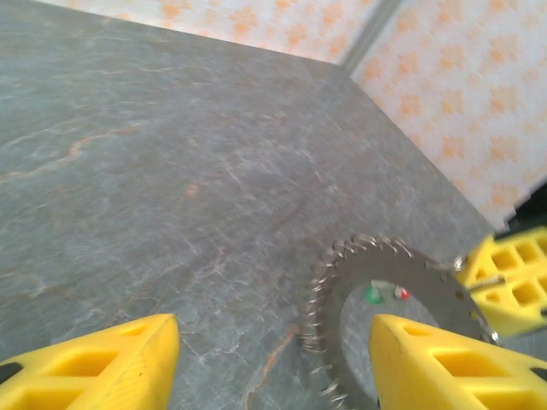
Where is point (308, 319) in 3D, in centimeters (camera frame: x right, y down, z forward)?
(2.7, 8.0, 23.6)

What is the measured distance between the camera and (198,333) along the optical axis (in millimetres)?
254

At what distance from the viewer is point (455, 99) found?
70.8 centimetres

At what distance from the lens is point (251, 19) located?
0.638 metres

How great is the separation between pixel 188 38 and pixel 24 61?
27.4cm

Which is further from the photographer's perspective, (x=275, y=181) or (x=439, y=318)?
(x=275, y=181)

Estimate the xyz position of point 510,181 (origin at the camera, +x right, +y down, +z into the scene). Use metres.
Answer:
(0.475, -0.048, 0.655)

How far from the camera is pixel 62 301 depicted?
0.226 meters

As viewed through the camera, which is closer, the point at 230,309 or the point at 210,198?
the point at 230,309

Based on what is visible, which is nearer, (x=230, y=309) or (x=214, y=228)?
(x=230, y=309)

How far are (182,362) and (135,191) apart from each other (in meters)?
0.159

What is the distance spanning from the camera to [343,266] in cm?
23.8

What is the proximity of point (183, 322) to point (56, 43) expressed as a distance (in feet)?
1.213

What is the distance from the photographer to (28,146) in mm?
291

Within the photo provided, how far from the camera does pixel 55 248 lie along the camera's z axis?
9.71 inches

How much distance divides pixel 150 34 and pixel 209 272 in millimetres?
413

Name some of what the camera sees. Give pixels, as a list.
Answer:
- keyring (340, 269)

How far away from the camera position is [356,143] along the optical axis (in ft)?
1.951
